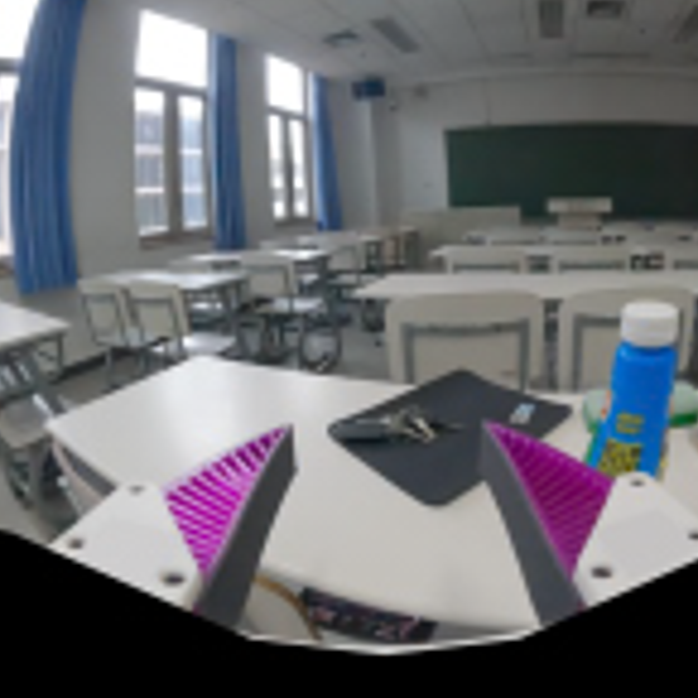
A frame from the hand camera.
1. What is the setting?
It is a classroom with rows of pale desks and chairs.
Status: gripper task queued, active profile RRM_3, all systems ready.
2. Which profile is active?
RRM_3
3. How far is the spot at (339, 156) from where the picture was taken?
576.2cm
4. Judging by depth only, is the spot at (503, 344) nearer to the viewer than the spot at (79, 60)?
Yes
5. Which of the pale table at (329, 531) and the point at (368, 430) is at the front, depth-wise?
The pale table
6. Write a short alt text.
A gripper with purple-ribbed fingers reaches over a white desk holding several small items.
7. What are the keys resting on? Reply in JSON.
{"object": "keys", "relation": "on", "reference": "dark mat"}
